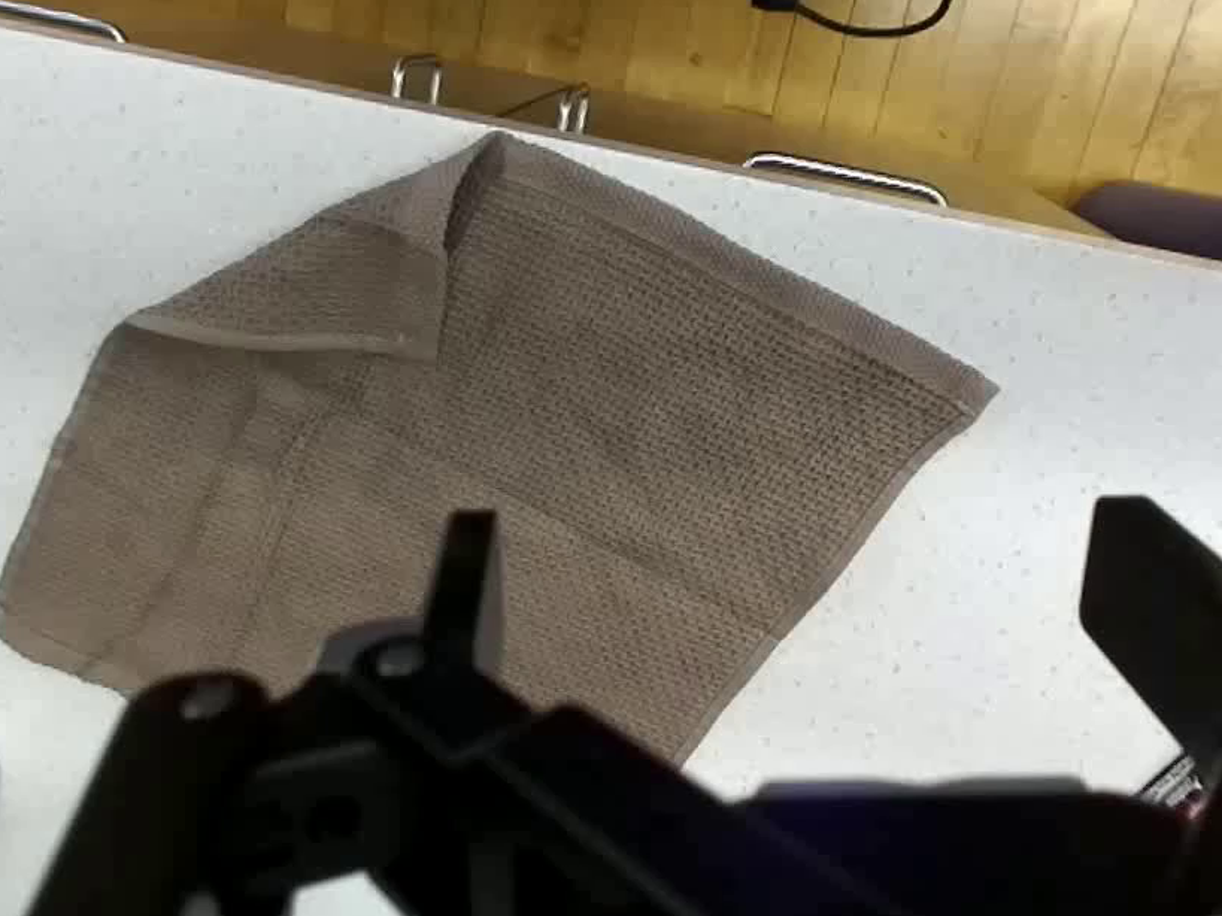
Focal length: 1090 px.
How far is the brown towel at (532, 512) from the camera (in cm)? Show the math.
True size ~ 33.5 cm
Opposite edges: (120, 328), (789, 627)
Size in pixels = sqrt((789 - 120)**2 + (627 - 328)**2) = 733 px
Distance from the camera = focal length * true size / size in pixels = 1090 * 33.5 / 733 = 49.8 cm
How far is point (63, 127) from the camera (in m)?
0.47
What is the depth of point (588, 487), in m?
0.49
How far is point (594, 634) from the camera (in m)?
0.51
